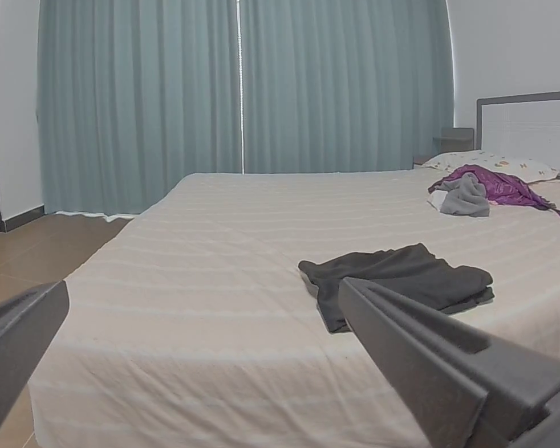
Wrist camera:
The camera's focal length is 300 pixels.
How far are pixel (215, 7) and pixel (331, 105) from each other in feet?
3.6 feet
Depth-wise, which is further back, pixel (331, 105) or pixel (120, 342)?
pixel (331, 105)
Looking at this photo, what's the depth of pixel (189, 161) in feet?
6.6 feet
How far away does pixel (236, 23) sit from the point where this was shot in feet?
5.6 feet
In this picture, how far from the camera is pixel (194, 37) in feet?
5.6 feet
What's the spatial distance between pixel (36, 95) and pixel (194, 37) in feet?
4.5 feet
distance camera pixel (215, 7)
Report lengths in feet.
5.5 feet
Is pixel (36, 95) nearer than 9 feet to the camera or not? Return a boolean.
true
